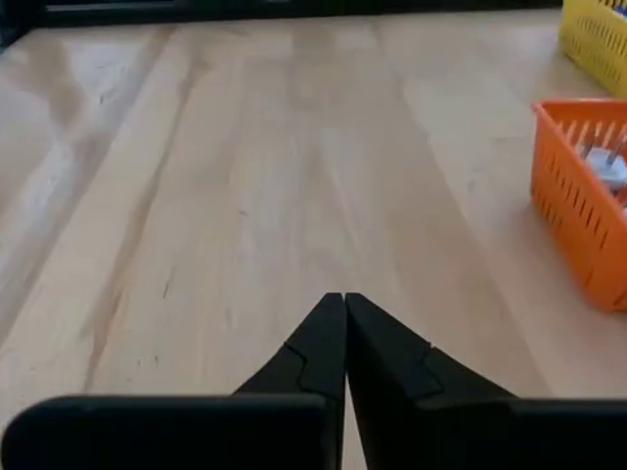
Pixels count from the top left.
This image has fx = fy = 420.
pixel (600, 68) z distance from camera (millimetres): 371
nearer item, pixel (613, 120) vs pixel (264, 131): pixel (613, 120)
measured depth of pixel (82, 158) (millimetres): 311
